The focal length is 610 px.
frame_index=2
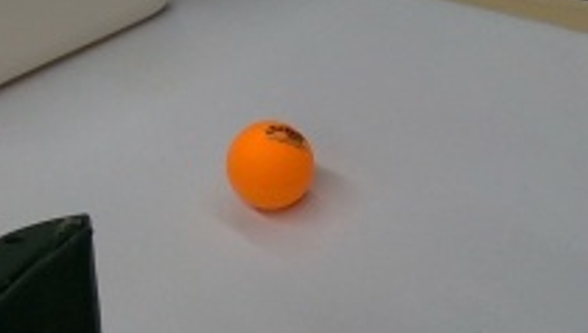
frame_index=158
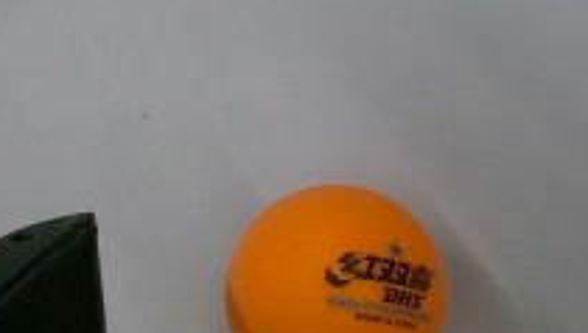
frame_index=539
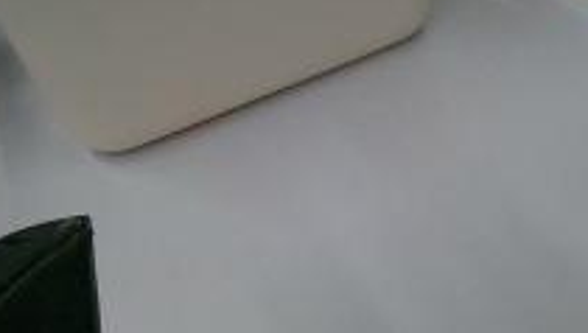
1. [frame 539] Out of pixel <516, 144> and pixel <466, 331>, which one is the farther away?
Looking at pixel <516, 144> and pixel <466, 331>, the one further back is pixel <516, 144>.
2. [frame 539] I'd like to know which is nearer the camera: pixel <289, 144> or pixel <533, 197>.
In the comparison between pixel <289, 144> and pixel <533, 197>, the closer to the camera is pixel <533, 197>.
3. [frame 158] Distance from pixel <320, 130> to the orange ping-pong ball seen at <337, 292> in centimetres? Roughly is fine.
Straight-line distance, the orange ping-pong ball seen at <337, 292> to pixel <320, 130>: 7 cm.
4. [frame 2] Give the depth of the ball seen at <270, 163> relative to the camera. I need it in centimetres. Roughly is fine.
From the lens, the ball seen at <270, 163> is about 26 cm away.
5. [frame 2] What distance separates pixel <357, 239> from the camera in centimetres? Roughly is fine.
Pixel <357, 239> sits 26 cm from the camera.
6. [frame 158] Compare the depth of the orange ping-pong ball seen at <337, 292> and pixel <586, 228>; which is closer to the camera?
The nearer to the camera, of the orange ping-pong ball seen at <337, 292> and pixel <586, 228>, is the orange ping-pong ball seen at <337, 292>.
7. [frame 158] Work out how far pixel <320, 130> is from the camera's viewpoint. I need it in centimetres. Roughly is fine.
In camera coordinates, pixel <320, 130> has a depth of 15 cm.
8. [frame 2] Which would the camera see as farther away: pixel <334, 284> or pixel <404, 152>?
Depth comparison of pixel <334, 284> and pixel <404, 152>: the farther is pixel <404, 152>.
